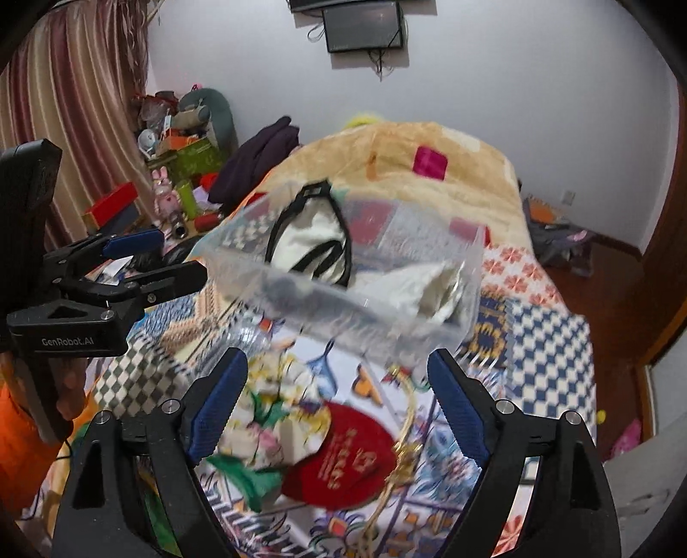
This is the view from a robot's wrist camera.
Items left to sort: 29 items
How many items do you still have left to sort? I have 29 items left to sort.
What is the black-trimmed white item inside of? It is inside the clear plastic bin on the bed.
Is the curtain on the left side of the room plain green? No, the curtain is striped in brownish-red and beige tones.
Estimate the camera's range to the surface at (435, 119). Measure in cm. roughly 115.0 cm
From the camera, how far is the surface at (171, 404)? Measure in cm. roughly 6.8 cm
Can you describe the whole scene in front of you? You are looking at a bed covered with a colorful patchwork-style patterned cloth, with a clear plastic container and several fabric items on it. A second gripper held by a person in orange reaches in from the left, and your own gripper's jaws are at the bottom. Behind the bed are a pale wall, a striped curtain and a pile of assorted belongings.
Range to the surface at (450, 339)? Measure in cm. roughly 16.2 cm
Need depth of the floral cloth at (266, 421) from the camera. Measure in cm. roughly 15.3 cm
